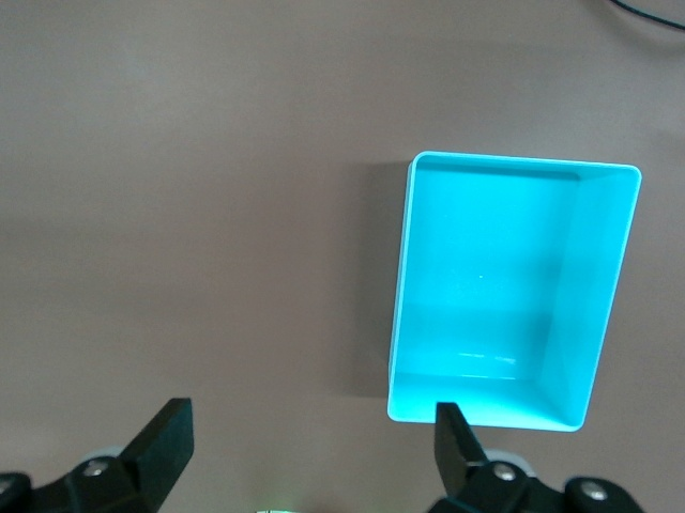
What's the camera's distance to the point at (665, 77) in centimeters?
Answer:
50.0 cm
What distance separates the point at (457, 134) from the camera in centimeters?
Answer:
51.9 cm
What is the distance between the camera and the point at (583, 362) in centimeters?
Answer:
50.3 cm
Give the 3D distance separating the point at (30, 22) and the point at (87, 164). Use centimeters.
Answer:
17.1 cm
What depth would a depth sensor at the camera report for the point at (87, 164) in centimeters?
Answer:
53.4 cm
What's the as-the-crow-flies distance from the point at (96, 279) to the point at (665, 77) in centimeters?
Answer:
77.9 cm
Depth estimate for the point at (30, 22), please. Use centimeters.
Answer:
49.6 cm
